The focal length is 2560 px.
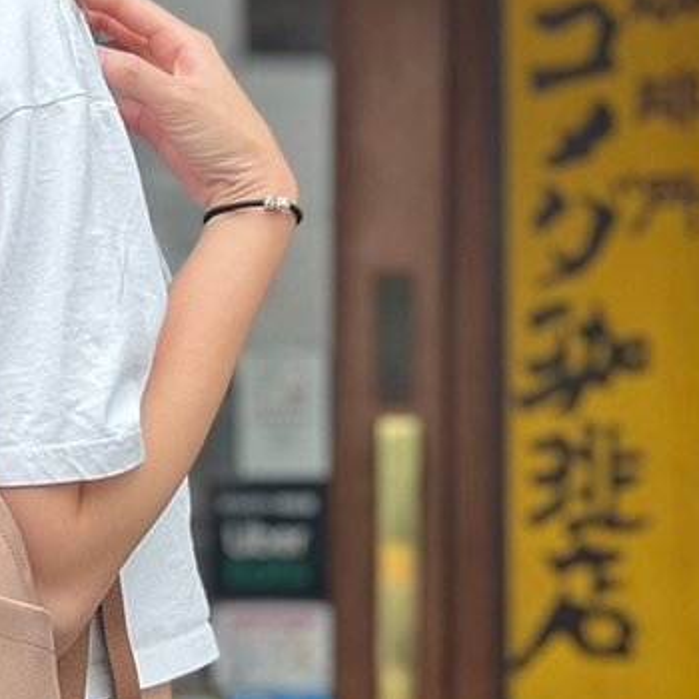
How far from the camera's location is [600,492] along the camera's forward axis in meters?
3.61

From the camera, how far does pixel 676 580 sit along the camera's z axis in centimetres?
361

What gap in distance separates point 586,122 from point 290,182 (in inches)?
87.5

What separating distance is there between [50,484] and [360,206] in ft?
7.97

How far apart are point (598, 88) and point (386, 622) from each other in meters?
0.80

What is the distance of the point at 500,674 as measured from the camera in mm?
3596

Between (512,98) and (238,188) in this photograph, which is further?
(512,98)

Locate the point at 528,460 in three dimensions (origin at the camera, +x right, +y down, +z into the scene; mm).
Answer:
(249, 155, 3599)

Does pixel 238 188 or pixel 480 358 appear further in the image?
pixel 480 358

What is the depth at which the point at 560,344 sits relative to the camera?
3.61 meters

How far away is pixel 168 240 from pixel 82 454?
237 cm

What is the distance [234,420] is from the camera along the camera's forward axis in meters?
3.62

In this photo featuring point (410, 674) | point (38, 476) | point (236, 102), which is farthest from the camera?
point (410, 674)

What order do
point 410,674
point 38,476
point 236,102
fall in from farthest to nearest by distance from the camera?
point 410,674
point 236,102
point 38,476

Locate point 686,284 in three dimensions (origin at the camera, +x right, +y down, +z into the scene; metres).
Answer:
(0.47, -0.09, 3.63)

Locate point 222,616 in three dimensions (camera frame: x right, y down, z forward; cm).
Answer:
(-18, 37, 359)

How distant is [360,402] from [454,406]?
0.13 m

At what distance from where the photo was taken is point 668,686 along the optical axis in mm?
3598

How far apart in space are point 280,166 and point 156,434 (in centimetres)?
21

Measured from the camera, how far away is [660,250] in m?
3.63

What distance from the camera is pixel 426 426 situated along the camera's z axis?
3624 millimetres

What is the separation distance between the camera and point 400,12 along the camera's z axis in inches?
144

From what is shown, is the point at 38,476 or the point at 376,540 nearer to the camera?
the point at 38,476
